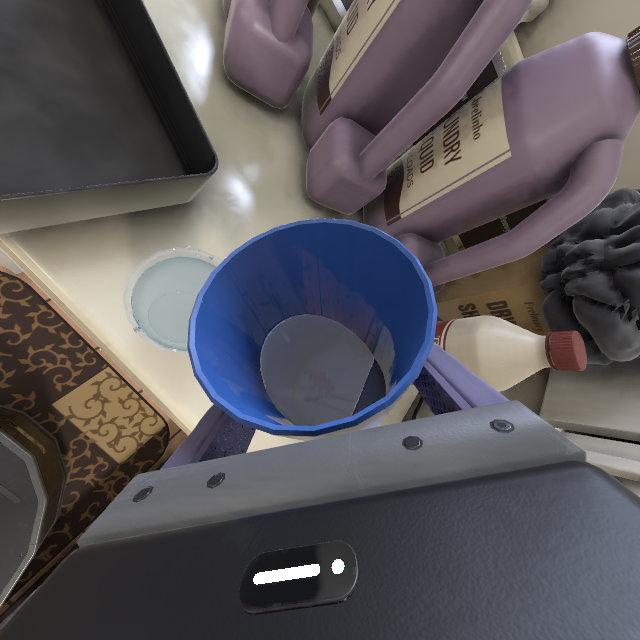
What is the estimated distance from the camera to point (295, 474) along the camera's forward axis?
0.061 metres

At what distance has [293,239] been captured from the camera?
134 millimetres

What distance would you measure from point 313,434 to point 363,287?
0.098m

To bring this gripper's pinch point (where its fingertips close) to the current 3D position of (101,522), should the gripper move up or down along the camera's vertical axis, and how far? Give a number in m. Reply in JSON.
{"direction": "down", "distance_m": 0.019}

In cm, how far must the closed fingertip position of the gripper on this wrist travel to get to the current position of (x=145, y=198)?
23.0

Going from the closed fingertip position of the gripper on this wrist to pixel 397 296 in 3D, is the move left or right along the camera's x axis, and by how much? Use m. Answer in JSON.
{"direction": "right", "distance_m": 0.032}

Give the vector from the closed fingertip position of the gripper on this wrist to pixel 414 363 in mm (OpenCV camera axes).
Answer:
(24, -16, -98)

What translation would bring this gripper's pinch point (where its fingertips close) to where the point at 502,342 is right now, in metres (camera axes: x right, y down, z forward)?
(0.175, -0.008, 0.074)

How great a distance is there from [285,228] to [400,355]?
0.305 feet

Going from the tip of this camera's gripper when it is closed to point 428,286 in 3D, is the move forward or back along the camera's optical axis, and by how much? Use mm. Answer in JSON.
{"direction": "back", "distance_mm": 85}

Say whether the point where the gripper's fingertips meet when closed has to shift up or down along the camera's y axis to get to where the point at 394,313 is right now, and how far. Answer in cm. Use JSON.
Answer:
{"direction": "up", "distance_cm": 3.4}

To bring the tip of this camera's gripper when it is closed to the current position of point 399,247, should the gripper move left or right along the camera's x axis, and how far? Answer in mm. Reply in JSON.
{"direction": "right", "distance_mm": 27}

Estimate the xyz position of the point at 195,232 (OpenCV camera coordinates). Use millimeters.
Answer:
(-143, -100, 295)

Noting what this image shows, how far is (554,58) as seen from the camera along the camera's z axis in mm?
241

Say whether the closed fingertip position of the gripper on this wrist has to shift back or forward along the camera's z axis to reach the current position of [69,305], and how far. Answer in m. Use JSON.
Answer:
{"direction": "forward", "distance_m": 0.049}

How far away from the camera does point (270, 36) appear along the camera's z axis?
28.6 centimetres

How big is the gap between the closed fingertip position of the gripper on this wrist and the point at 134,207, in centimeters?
24.4

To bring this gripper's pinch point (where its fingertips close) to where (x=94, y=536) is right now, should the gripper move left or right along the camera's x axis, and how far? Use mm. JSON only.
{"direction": "left", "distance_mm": 59}

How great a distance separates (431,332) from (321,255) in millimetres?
79

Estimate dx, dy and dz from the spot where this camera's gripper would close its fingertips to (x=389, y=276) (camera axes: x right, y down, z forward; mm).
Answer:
(27, -52, -54)
